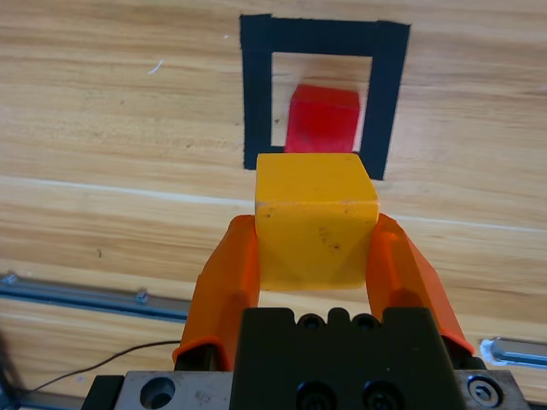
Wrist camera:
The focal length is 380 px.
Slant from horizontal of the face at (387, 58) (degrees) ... 0
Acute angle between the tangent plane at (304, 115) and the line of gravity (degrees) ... 84
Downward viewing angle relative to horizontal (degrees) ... 59
